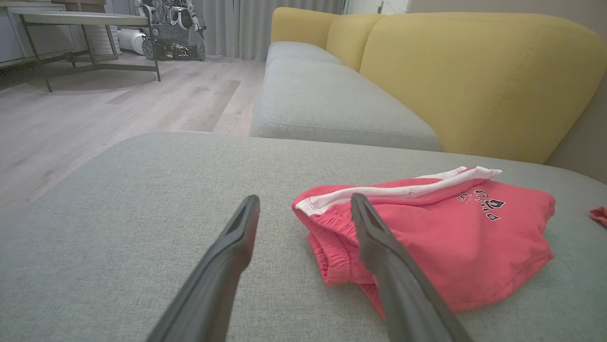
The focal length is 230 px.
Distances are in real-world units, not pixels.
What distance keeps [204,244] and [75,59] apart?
305.2 centimetres

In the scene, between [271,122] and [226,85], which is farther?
[226,85]

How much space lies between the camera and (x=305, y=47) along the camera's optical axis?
2.112m

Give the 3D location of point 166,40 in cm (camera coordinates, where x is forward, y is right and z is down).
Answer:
(261.0, -158.6, -162.7)

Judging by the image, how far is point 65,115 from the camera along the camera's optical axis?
1208 mm

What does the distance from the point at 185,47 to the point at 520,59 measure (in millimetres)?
3212

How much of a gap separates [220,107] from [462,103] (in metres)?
1.410

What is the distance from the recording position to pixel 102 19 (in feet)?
4.756

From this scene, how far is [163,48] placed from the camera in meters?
2.621

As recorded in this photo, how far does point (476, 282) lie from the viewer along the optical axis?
0.180m

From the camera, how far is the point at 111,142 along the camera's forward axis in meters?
1.051

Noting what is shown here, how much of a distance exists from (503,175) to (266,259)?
1.475 feet

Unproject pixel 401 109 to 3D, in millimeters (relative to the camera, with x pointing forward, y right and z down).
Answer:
(783, 332, -242)

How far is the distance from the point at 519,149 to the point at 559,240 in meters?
0.494

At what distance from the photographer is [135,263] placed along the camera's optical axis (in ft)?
0.641

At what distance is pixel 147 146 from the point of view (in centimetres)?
37.5

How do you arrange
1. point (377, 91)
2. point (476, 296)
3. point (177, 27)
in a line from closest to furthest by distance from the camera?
point (476, 296)
point (377, 91)
point (177, 27)

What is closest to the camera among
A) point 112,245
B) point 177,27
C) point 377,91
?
point 112,245

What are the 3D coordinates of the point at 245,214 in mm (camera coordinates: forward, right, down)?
(91, -23, 13)

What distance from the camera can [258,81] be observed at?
7.640 feet

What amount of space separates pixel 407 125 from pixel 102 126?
4.731 ft

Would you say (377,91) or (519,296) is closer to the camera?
(519,296)

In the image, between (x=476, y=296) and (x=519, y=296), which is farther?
(x=519, y=296)
